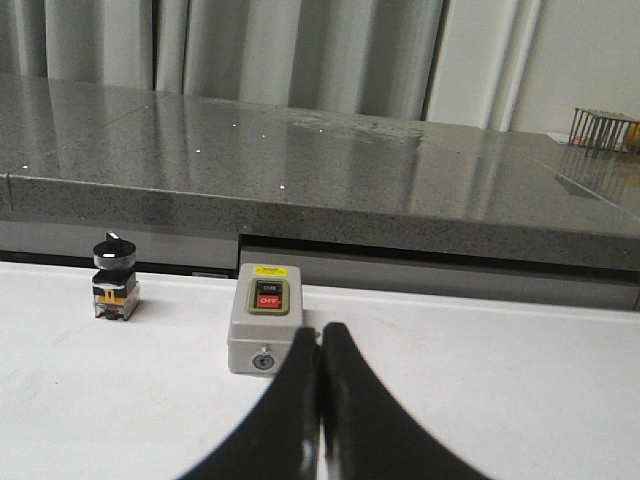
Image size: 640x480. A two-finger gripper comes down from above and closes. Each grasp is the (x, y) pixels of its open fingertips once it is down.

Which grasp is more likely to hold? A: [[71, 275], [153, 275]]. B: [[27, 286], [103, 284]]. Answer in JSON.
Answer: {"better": "A", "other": "finger_hits_object"}

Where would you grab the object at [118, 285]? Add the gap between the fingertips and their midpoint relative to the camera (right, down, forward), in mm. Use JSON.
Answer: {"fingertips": [[80, 273], [148, 268]], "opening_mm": 56, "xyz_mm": [-179, 38, 440]}

